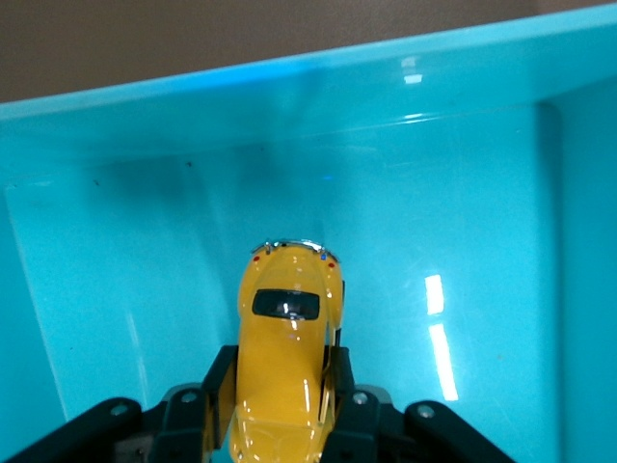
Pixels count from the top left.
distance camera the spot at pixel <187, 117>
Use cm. 12.9cm
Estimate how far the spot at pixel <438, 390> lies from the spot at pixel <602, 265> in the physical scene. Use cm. 10.1cm
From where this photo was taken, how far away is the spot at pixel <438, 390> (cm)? 20.4cm
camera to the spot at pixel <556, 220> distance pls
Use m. 0.182m
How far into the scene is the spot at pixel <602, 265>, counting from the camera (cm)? 16.4cm
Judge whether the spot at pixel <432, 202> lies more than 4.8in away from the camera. Yes
